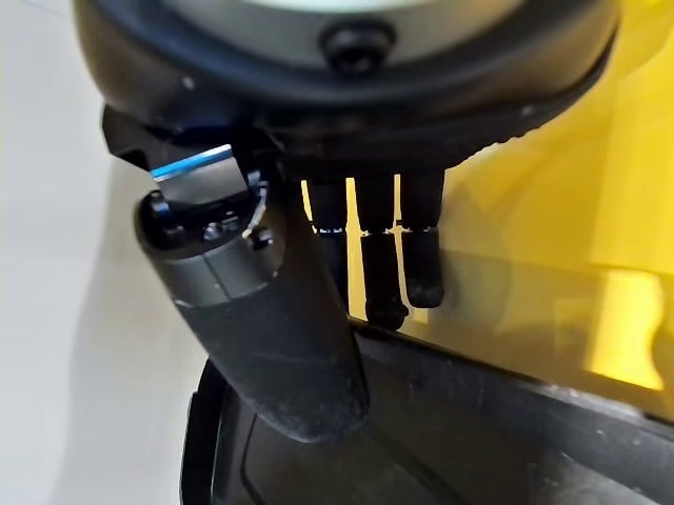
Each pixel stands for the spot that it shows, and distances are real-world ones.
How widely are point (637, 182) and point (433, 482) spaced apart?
108 mm

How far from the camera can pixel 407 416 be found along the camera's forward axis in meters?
0.11

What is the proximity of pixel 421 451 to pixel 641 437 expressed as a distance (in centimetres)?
5.9

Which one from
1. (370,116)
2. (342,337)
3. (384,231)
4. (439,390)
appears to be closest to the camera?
(370,116)

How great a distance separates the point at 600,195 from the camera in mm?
97

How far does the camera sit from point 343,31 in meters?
0.04

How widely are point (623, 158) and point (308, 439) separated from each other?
11.8 centimetres

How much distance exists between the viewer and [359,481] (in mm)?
122

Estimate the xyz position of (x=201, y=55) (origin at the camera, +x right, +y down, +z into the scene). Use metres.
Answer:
(-0.017, -0.026, 0.040)

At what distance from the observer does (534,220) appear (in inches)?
4.52

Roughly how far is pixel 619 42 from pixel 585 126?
2.4 centimetres

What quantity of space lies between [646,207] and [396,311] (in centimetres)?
9.5

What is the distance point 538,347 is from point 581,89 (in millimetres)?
90

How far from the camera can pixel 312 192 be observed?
13.8 centimetres

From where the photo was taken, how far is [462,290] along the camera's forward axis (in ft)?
0.46

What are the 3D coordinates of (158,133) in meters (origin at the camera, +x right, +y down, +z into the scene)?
(-0.030, -0.022, 0.054)

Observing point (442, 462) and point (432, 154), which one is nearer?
point (432, 154)

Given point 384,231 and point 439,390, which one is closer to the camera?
point 439,390

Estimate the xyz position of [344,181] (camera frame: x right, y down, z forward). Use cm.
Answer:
(0.4, -3.7, 14.5)

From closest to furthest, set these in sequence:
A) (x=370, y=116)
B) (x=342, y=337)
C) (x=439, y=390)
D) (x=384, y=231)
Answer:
(x=370, y=116), (x=342, y=337), (x=439, y=390), (x=384, y=231)

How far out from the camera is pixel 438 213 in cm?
13.9

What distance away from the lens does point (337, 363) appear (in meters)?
0.07
